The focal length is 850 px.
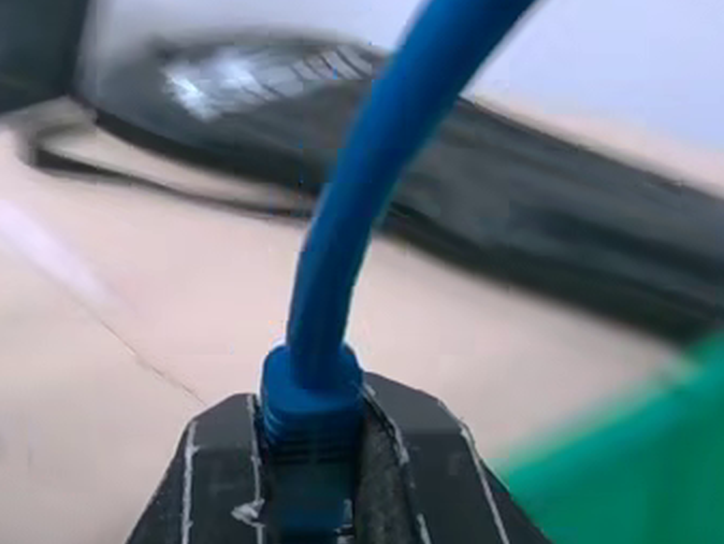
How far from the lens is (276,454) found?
87 mm

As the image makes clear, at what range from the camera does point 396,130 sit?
0.07 m

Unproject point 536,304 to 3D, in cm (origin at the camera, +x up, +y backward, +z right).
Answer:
(-1.6, -41.9, 8.1)

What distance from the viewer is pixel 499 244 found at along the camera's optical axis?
442mm

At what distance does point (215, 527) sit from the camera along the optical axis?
0.220 feet

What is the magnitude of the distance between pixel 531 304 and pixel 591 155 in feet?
0.57

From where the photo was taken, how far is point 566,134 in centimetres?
61.9

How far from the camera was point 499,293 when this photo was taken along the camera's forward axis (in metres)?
0.43

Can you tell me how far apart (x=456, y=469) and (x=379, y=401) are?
0.043 feet

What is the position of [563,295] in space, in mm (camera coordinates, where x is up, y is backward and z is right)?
(-12, -421, 94)

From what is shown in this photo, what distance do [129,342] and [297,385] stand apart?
31.9cm

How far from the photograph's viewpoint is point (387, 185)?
7.2 centimetres

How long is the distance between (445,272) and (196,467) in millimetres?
382

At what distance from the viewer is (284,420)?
0.278 feet

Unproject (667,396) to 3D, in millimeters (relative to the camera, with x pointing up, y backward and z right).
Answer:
(-33, -233, 78)

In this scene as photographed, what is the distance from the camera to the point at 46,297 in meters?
0.42

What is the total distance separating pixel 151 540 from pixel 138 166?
0.53 meters

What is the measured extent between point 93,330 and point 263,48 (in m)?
0.37
